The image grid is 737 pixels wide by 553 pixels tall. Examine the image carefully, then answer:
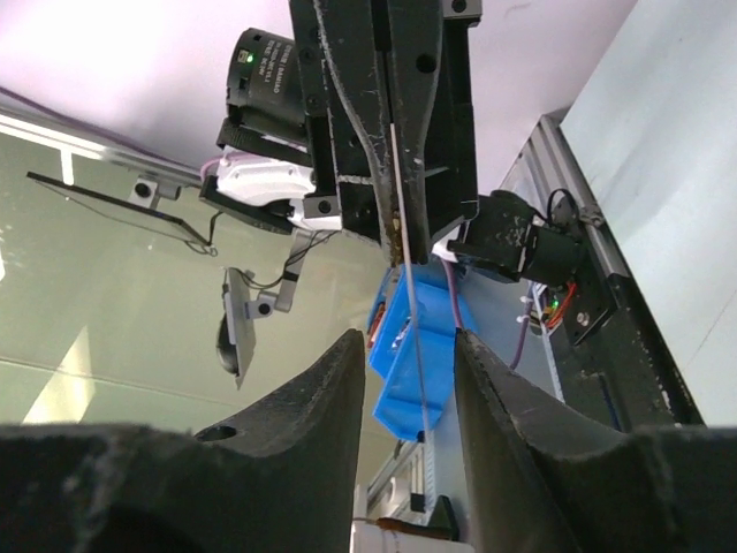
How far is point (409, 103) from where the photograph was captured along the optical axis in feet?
0.572

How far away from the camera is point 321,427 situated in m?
0.079

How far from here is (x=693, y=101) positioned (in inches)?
17.26

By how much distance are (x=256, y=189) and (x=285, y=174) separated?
0.054 meters

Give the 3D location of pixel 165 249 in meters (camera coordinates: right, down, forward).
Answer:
(-0.601, -0.080, 1.527)

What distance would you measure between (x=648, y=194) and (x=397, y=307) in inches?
19.08

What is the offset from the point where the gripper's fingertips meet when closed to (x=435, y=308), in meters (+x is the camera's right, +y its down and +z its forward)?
(0.095, 0.032, 0.628)

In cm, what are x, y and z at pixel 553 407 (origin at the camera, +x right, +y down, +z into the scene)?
(3.3, 2.3, 8.5)

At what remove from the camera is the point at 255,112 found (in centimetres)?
29.0

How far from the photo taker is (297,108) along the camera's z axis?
28.2 centimetres

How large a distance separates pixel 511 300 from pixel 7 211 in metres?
1.457

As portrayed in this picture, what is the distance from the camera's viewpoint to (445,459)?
0.767 m

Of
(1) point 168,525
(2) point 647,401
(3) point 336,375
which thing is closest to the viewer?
(1) point 168,525

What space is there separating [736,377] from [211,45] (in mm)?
751

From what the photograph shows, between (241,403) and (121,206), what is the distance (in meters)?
1.130

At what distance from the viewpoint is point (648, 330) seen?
423 mm

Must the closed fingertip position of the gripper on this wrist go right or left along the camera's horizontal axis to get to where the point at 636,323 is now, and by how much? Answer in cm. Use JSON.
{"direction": "right", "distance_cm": 23.4}

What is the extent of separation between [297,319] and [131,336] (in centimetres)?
53.9

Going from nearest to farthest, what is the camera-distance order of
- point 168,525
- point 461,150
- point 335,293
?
point 168,525 → point 461,150 → point 335,293

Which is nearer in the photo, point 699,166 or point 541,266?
point 699,166

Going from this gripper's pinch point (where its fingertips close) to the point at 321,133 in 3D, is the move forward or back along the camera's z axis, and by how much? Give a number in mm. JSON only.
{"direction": "forward", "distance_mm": 75}

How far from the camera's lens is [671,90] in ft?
1.559

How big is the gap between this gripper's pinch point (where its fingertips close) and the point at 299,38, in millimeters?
134

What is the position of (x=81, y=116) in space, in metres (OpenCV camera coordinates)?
(-0.460, -0.256, 0.833)

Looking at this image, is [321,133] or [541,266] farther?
[541,266]

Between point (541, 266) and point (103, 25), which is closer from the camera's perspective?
point (541, 266)

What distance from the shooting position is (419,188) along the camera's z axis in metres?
0.154
